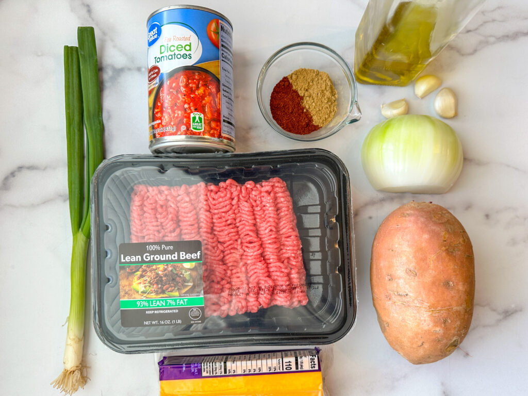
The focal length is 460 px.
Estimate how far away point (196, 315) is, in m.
0.35
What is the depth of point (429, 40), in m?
0.36
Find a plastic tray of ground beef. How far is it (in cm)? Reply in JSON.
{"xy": [231, 248], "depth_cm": 35.3}
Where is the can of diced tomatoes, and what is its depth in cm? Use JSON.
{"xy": [190, 81], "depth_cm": 34.4}
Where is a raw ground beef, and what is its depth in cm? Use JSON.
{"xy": [230, 239], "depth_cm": 35.2}
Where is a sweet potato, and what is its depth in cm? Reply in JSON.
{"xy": [422, 281], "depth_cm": 34.6}
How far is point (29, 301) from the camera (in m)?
0.40
